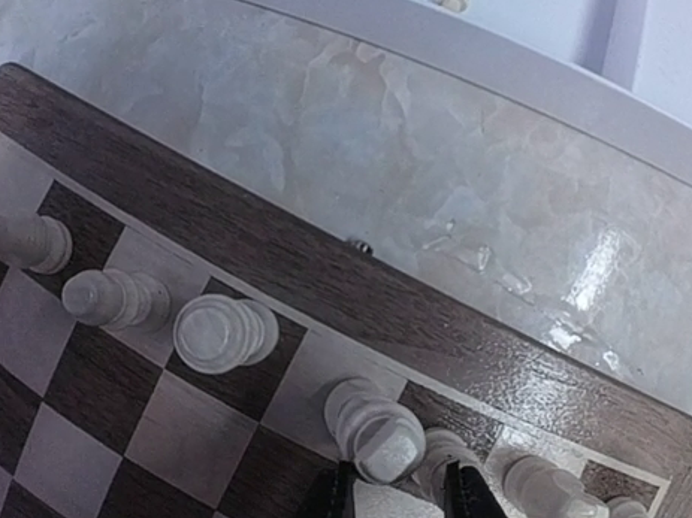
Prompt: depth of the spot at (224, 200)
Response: approx. 14.8 centimetres

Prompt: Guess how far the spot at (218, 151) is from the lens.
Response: approx. 17.5 centimetres

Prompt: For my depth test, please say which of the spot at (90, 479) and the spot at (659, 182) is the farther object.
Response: the spot at (659, 182)

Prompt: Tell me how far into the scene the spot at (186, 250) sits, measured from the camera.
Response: approx. 14.6 centimetres

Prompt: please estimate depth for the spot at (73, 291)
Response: approx. 10.2 centimetres

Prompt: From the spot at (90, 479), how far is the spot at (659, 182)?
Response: approx. 22.2 centimetres

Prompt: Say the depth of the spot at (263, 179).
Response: approx. 17.4 centimetres

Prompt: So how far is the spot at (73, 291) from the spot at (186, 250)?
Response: approx. 4.7 centimetres

